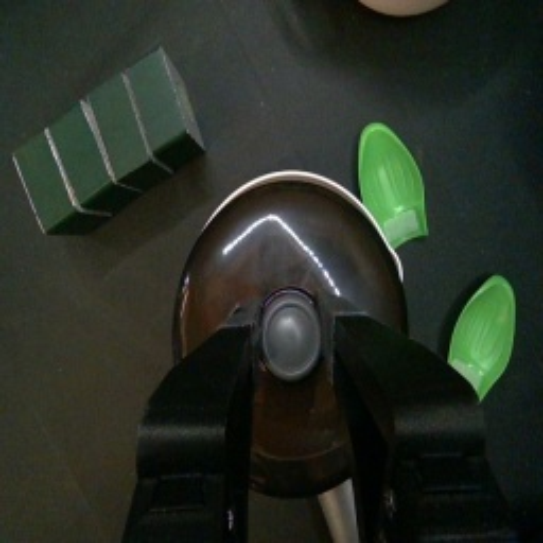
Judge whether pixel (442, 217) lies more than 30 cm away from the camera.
no
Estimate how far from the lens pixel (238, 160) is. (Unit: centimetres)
20.9 cm
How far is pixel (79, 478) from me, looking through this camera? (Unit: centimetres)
22.1 cm
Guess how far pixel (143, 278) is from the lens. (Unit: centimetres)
21.5 cm
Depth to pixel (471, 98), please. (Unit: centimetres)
20.2 cm
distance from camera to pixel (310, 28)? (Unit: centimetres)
20.4 cm
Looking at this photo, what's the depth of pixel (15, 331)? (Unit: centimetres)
22.0 cm
